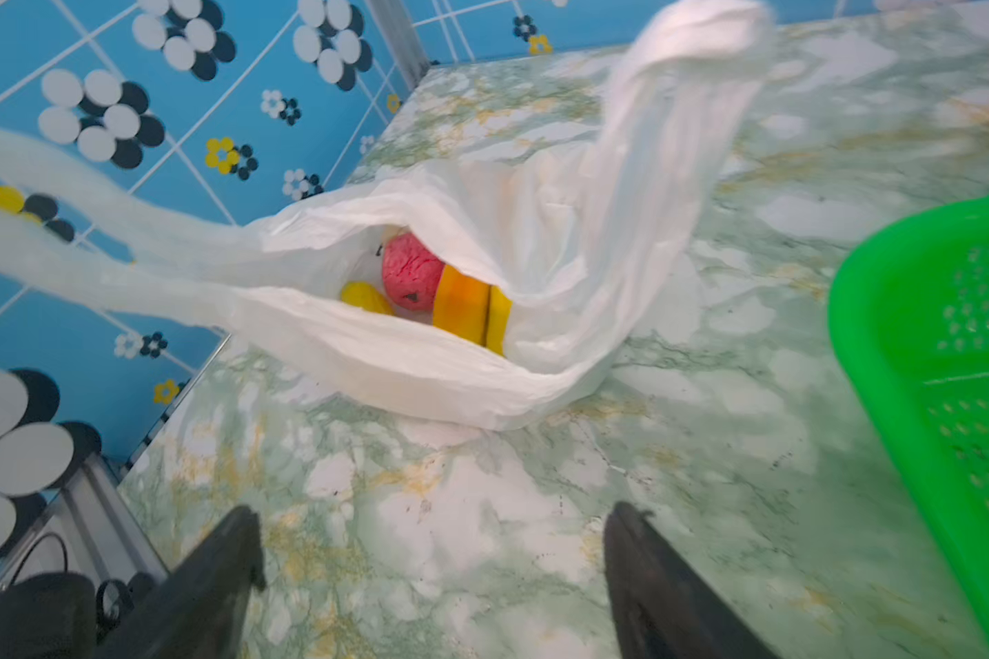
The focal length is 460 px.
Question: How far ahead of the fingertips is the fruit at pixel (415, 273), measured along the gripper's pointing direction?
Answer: Approx. 0.317 metres.

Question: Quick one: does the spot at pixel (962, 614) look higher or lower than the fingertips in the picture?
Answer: Lower.

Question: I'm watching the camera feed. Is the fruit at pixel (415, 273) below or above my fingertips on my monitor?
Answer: Above.

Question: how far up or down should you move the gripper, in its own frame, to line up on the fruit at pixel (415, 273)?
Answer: 0.112 metres down.

